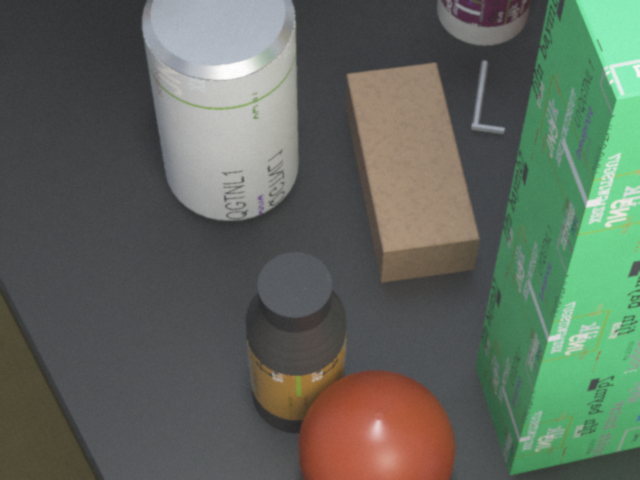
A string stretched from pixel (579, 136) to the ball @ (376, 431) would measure 7 inches.
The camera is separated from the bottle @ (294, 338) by 24 inches.
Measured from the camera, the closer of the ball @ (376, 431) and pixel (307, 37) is the ball @ (376, 431).
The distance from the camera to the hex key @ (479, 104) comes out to 30 inches.
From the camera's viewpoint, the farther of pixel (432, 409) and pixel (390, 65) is pixel (390, 65).
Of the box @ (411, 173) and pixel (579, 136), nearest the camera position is pixel (579, 136).
